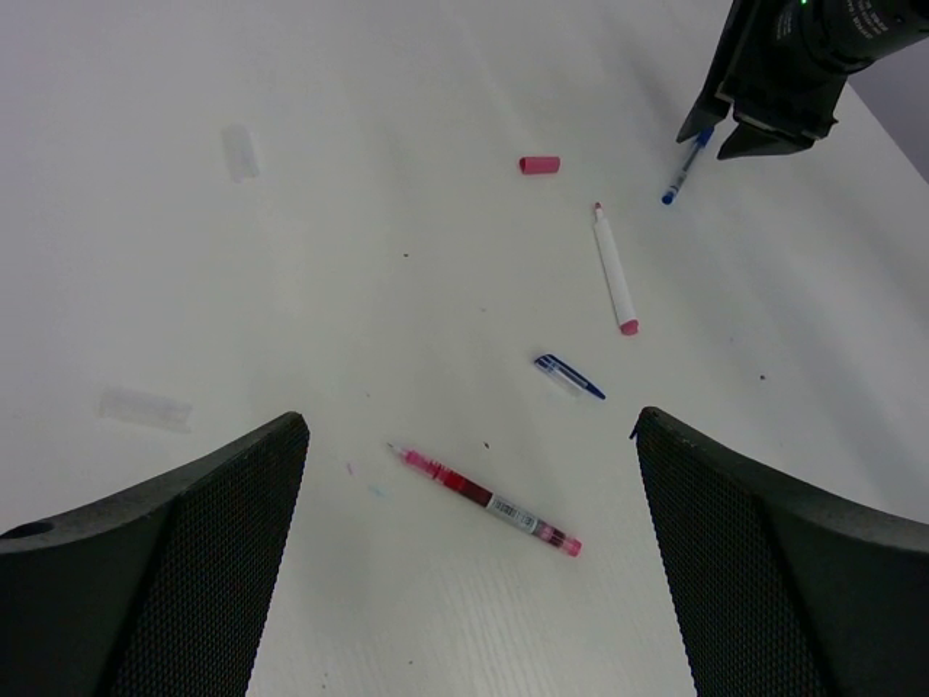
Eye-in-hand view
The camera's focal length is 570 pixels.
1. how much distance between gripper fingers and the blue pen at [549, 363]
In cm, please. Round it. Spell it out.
twenty-three centimetres
